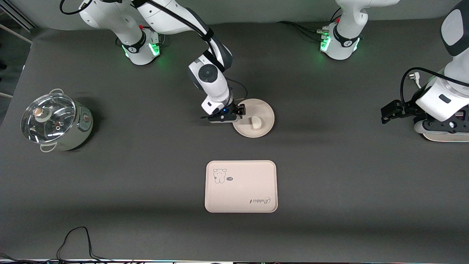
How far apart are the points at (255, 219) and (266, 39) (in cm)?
90.5
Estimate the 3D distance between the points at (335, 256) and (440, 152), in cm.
65.0
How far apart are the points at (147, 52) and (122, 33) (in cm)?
16.8
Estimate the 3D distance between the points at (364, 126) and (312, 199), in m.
0.42
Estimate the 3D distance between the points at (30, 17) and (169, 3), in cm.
113.3
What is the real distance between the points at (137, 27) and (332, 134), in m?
1.03
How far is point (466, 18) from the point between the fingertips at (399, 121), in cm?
31.3
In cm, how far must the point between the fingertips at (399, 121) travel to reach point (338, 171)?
40.4
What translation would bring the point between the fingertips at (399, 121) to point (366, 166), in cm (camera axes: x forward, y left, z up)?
35.2, -10.3, -17.8
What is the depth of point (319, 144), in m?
1.07
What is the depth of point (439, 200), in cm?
96.6
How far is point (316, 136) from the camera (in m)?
1.09
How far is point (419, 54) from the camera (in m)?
1.22
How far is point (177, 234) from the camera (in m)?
0.97
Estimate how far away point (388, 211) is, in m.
0.96
